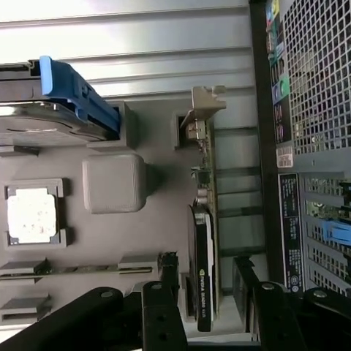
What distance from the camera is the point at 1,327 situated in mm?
293

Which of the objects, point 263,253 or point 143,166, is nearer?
point 143,166

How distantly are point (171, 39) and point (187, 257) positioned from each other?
0.213m

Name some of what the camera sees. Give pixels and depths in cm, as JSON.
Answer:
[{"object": "open PC case", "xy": [322, 73], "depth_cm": 17.1}, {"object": "gpu", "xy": [204, 233], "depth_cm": 20.3}, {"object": "green RAM stick", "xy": [74, 269], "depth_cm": 26.7}, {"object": "CPU", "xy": [31, 215], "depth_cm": 26.5}, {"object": "ribbed metal table", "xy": [140, 43], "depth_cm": 28.3}, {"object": "hard drive", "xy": [22, 88], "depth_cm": 13.1}]

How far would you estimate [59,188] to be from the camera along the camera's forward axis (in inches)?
10.53

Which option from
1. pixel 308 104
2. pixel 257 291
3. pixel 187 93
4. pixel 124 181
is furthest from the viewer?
pixel 187 93

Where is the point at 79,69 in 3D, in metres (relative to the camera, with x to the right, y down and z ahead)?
(-0.094, -0.104, 0.286)

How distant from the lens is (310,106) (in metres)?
0.192

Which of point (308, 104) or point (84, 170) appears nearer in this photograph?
point (84, 170)

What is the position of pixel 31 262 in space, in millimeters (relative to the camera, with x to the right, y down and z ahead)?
(-134, 82, 272)

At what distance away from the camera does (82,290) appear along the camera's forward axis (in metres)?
0.277

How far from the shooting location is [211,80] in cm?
28.1

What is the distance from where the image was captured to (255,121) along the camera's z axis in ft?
0.917

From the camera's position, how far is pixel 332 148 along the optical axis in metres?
0.167

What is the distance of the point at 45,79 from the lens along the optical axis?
4.78 inches

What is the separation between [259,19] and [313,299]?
252mm

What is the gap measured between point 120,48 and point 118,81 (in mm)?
32

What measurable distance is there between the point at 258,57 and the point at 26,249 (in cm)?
27.7
